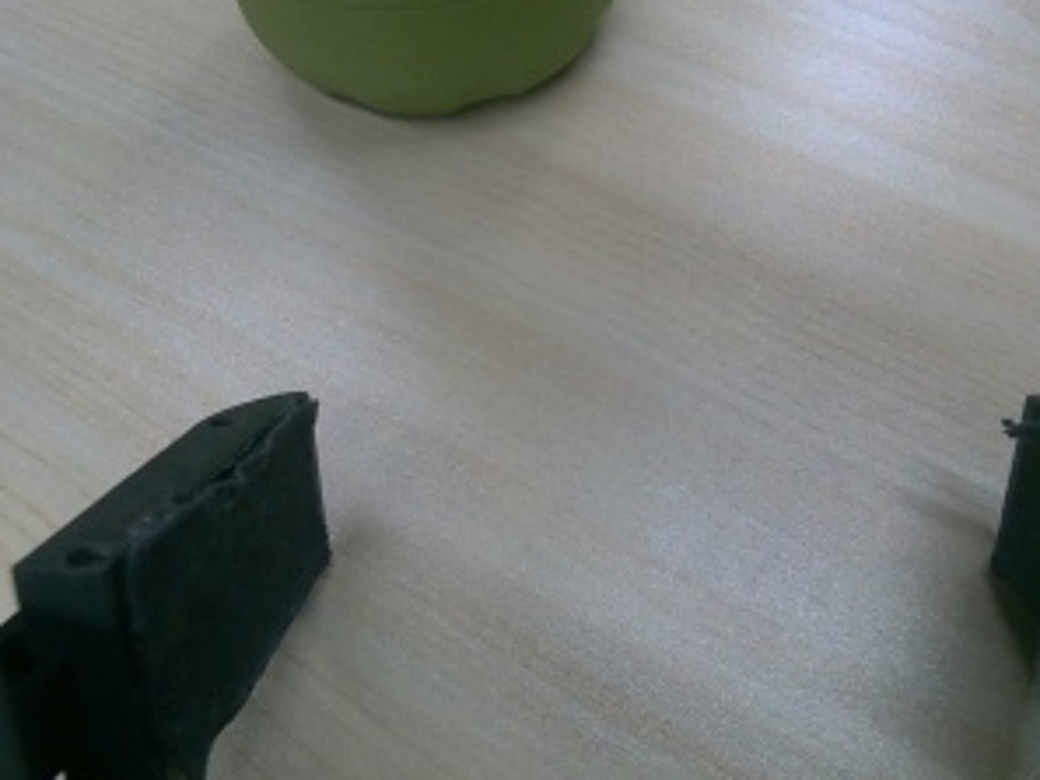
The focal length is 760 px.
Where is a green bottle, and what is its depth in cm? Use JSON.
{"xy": [421, 33], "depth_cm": 11.7}
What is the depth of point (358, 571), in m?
0.10
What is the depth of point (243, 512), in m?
0.07
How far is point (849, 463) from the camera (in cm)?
10.8
